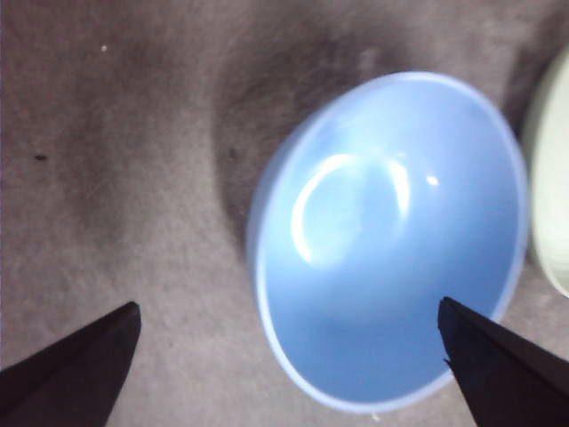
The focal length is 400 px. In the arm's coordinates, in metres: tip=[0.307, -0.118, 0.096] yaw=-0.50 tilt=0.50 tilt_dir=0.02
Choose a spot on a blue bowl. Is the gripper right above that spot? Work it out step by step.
Blue bowl: pixel (388, 209)
Going straight down, the gripper lands at: (271, 294)
Error right in the picture ≈ 0.089 m
Error up in the picture ≈ 0.020 m
Picture right, in the arm's axes = (cos(yaw), sin(yaw)) = (cos(-0.50), sin(-0.50)) = (0.878, -0.479)
Picture up, in the arm's axes = (-sin(yaw), cos(yaw)) = (0.479, 0.878)
Move = error right × picture right + error up × picture up = 0.089 × (0.878, -0.479) + 0.020 × (0.479, 0.878) = (0.088, -0.025) m
New position = tip + move = (0.307, -0.118) + (0.088, -0.025) = (0.395, -0.143) m
Length of the move = √(0.088² + (-0.025)²) = 0.091 m
Lined up (within 0.02 m)? 0.091 ≥ 0.02, so no
